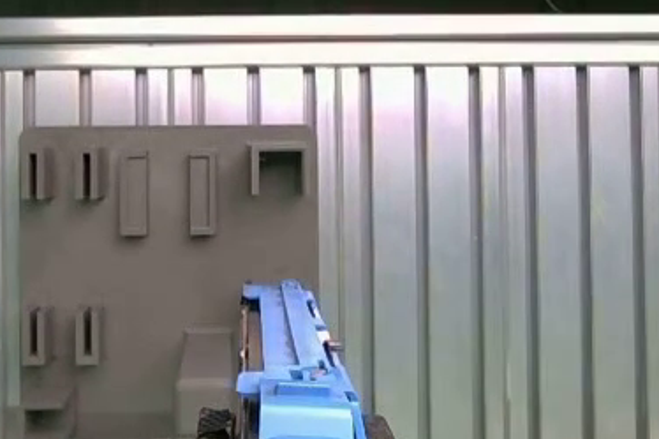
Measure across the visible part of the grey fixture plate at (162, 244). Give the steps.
Physical size ~ 21.5 cm
Edges: (167, 128), (170, 436)
Apparent size = sqrt((170 - 167)**2 + (436 - 128)**2) = 308 px
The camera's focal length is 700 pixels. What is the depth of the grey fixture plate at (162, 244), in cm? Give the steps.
Depth = focal length * physical size / apparent size = 700 * 21.5 / 308 = 48.9 cm
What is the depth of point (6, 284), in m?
0.489
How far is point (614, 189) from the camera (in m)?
0.507
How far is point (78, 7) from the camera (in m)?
1.313
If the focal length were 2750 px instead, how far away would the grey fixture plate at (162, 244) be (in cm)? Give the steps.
Depth = focal length * physical size / apparent size = 2750 * 21.5 / 308 = 192.0 cm
